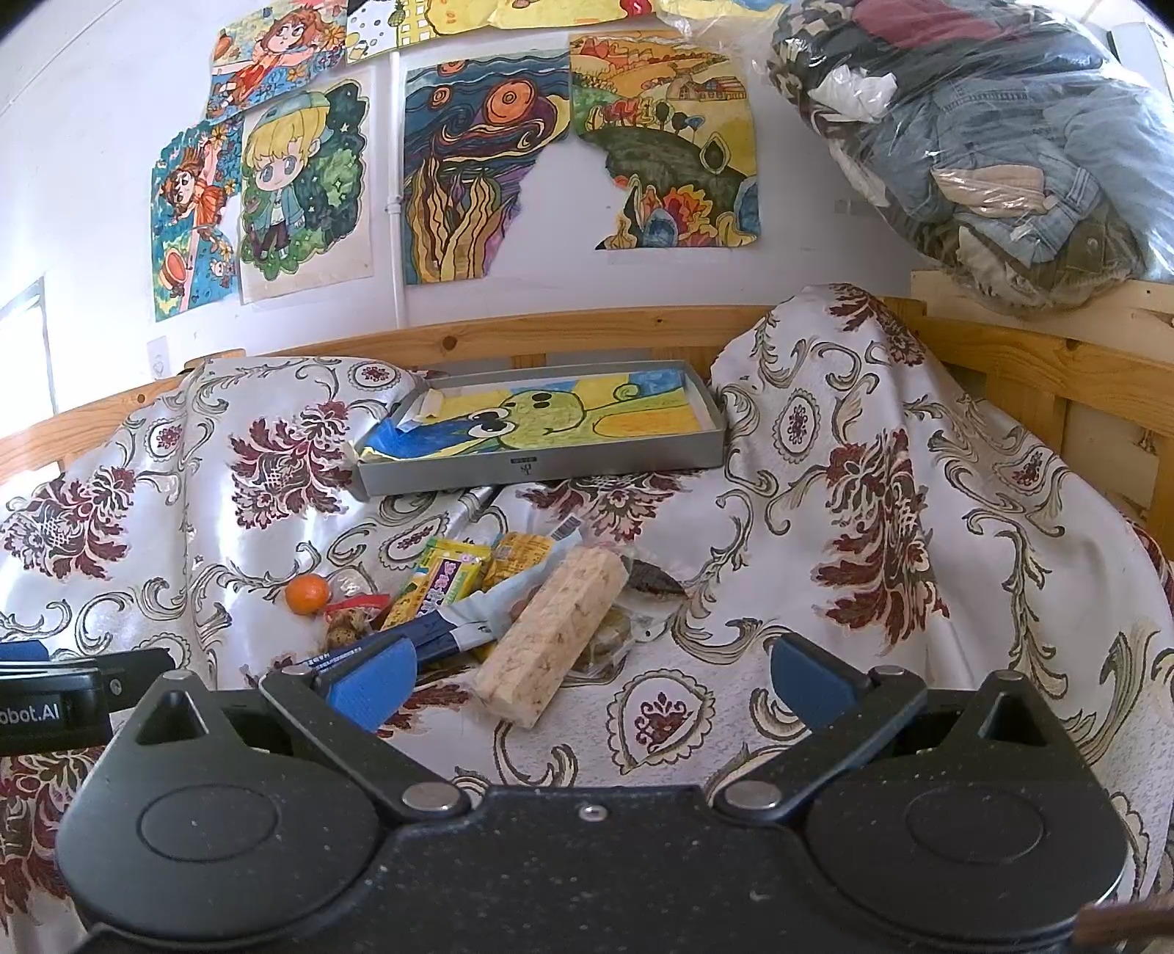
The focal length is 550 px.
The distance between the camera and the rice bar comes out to 277 mm.
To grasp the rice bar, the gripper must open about 42 mm.
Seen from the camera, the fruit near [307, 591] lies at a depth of 394 mm.
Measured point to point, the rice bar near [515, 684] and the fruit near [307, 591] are 223 mm apart.
